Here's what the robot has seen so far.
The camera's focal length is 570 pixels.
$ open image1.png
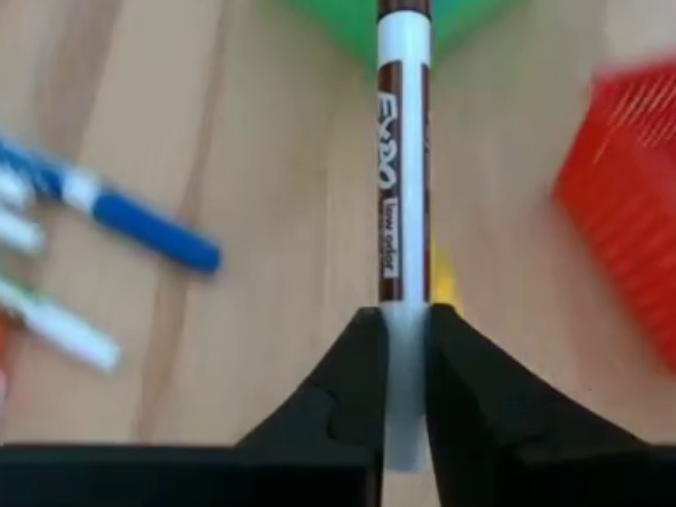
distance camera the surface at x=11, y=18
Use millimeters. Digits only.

232

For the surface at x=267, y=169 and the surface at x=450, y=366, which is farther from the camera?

surface at x=267, y=169

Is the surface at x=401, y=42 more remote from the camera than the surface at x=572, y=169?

no

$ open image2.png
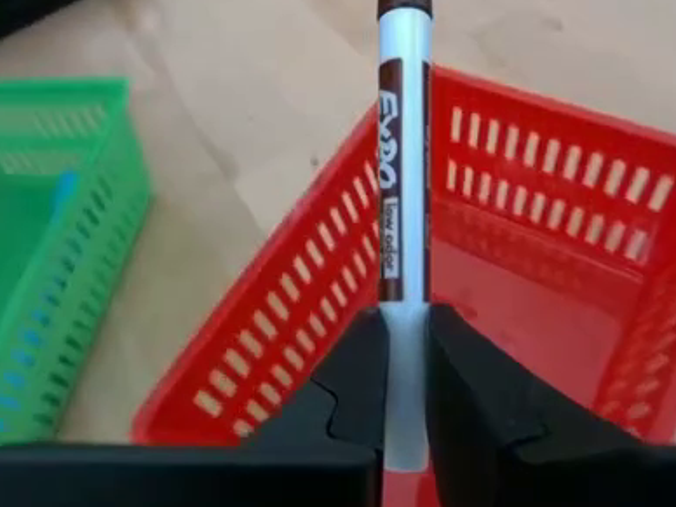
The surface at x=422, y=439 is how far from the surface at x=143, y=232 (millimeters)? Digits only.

183

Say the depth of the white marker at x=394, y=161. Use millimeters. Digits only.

102

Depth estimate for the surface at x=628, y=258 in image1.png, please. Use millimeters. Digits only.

208

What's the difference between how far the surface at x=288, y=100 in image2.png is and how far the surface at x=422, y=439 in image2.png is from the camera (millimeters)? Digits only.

174

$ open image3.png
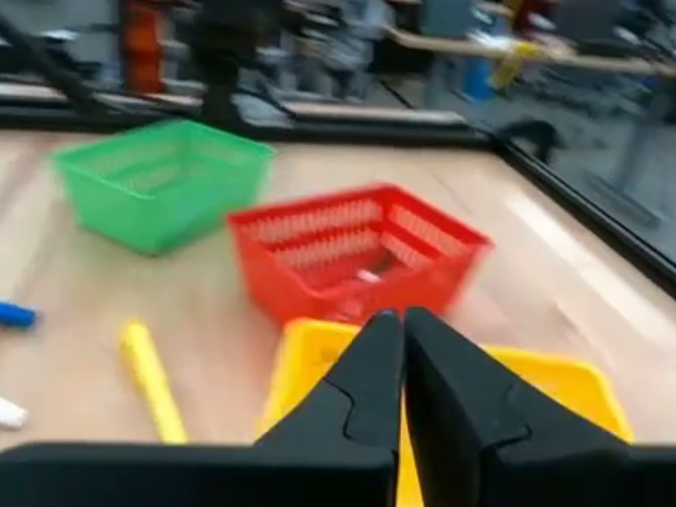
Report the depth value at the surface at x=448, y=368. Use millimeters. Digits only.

78

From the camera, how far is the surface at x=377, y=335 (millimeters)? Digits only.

90

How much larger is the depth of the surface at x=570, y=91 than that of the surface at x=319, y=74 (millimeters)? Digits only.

1581

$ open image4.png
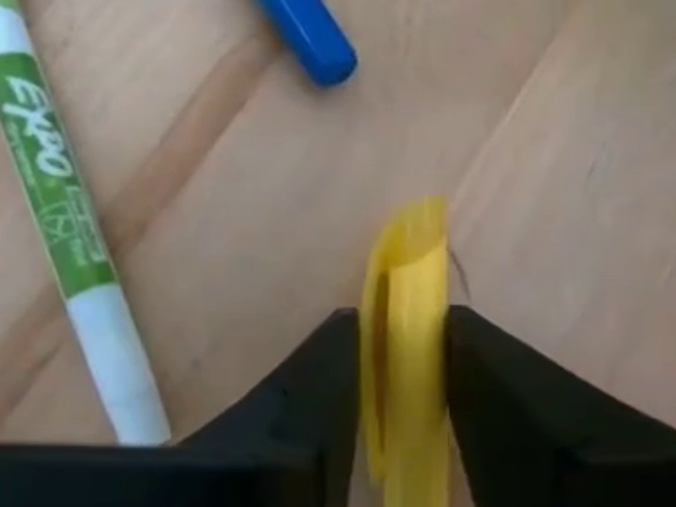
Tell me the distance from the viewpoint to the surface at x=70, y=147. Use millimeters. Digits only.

107

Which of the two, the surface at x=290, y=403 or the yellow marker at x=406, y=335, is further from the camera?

yellow marker at x=406, y=335

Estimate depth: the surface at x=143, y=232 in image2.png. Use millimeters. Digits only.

244

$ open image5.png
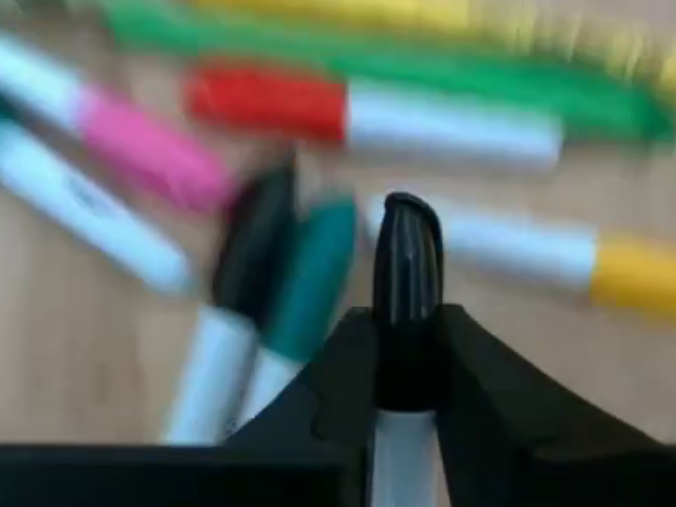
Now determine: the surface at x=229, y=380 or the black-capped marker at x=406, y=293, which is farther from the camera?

surface at x=229, y=380

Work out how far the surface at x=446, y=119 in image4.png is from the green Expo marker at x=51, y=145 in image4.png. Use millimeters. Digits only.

74

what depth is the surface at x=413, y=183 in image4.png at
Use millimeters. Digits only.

110

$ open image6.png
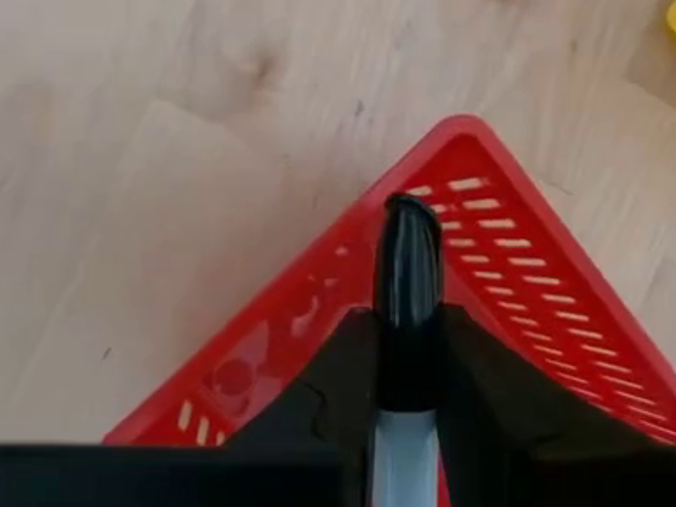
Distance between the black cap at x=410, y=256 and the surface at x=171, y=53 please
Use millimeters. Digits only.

115

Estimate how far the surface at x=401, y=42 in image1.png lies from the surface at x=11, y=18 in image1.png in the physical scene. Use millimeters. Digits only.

207

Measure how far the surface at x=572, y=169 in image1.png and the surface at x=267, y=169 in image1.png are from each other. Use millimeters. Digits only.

119

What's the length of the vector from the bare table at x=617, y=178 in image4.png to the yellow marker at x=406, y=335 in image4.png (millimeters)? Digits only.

56

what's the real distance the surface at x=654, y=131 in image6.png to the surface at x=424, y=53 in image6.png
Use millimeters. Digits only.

94

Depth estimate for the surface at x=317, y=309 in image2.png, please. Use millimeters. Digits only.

190

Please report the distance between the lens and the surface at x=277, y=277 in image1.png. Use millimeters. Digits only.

204

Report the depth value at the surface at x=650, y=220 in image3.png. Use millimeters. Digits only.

2618

